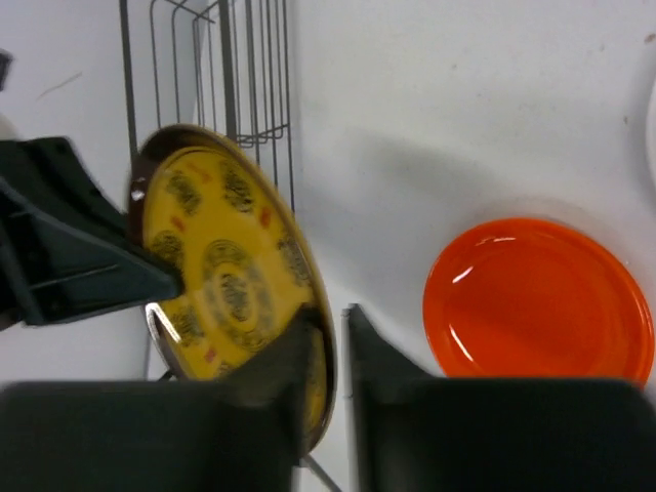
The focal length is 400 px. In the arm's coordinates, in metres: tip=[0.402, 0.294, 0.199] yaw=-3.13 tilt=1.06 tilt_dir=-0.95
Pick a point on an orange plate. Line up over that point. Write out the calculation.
Orange plate: pixel (527, 297)
Spot straight below the gripper: (527, 270)
Gap right in the image ≈ 0.000 m
Gap up in the image ≈ -0.020 m
Image right, in the arm's axes = (cos(yaw), sin(yaw)) = (cos(-3.13), sin(-3.13)) = (-1.000, -0.012)
Image up, in the arm's axes = (-sin(yaw), cos(yaw)) = (0.012, -1.000)
Move = gap right × image right + gap up × image up = 0.000 × (-1.000, -0.012) + (-0.020) × (0.012, -1.000) = (0.000, 0.020) m
Goal = tip + move = (0.402, 0.294) + (0.000, 0.020) = (0.402, 0.314) m
Distance to move = √(0.000² + 0.020²) = 0.02000 m
Lined up before moving (within 0.02 m)? 0.02000 ≥ 0.02, so no
